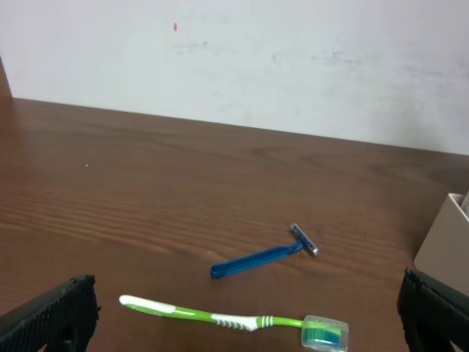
Viewed from the camera, which direction does the green toothbrush @ [324, 331] move if it trades places with the blue razor @ [225, 269]: right or left? Return JSON.
Answer:
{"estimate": "left"}
If the green toothbrush @ [324, 331] and the blue razor @ [225, 269] swapped places, which one would move leftward in the picture, the blue razor @ [225, 269] or the green toothbrush @ [324, 331]? Return JSON.
Answer:
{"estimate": "the green toothbrush"}
